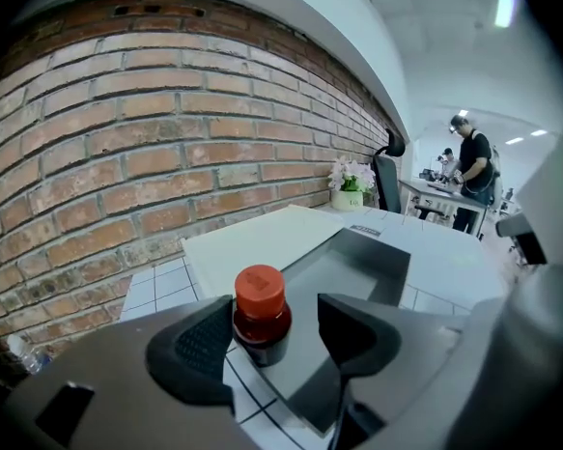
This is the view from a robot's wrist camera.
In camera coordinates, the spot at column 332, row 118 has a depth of 52.7 centimeters.
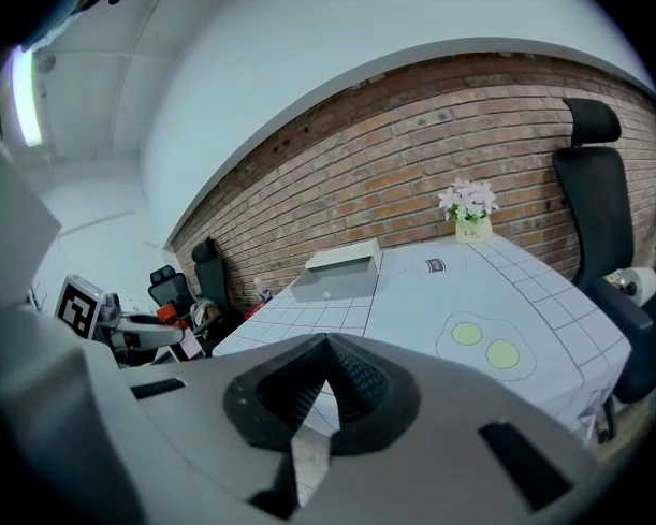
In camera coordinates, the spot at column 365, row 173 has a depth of 59.4 centimeters.
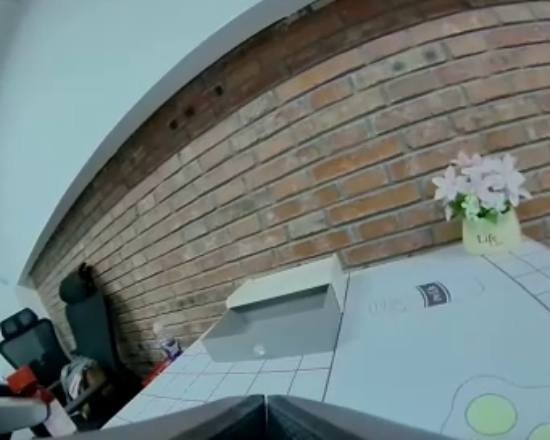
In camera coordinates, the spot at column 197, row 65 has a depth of 63.4 centimeters.
